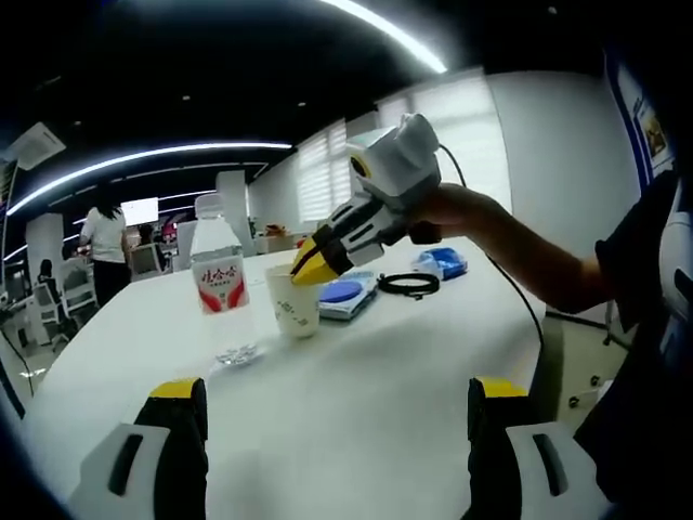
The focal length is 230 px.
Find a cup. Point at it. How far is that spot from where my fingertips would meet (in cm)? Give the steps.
Where the fingertips would meet: pixel (337, 364), depth ≈ 12.4 cm
Cup: pixel (295, 302), depth ≈ 25.2 cm
Forward = object depth - fingertip depth = 25.2 - 12.4 = 12.8 cm
Right of the fingertips ≈ -5.0 cm
Down from the fingertips ≈ -2.0 cm
Straight-line distance = sqrt(forward^2 + right^2 + down^2) = sqrt(12.8^2 + (-5.0)^2 + (-2.0)^2) = 13.9 cm
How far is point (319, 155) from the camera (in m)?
3.875
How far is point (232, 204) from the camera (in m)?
5.201
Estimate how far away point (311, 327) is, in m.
0.272
